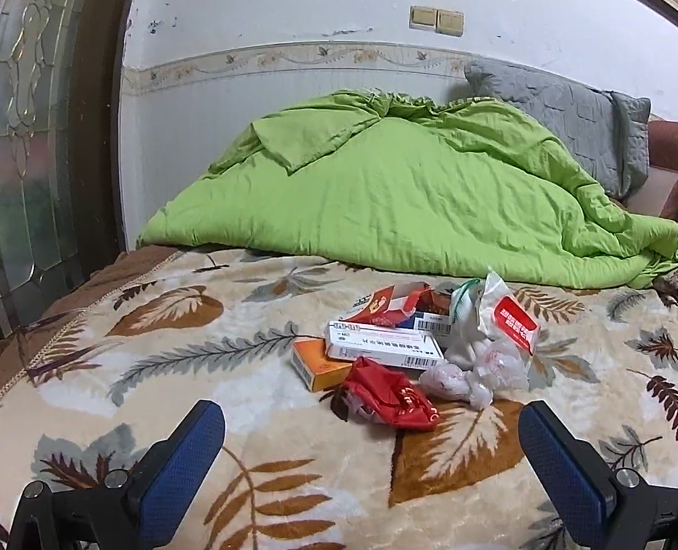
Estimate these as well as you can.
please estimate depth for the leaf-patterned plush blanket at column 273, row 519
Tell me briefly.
The camera is 0.174 m from the leaf-patterned plush blanket at column 273, row 519.
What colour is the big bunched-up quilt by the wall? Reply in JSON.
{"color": "green"}
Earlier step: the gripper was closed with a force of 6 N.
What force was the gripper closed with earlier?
The gripper was closed with a force of 6 N.
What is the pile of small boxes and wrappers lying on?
A leaf-patterned blanket
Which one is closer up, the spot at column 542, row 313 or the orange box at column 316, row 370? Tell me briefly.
Looks like the orange box at column 316, row 370.
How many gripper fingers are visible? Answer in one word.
Two
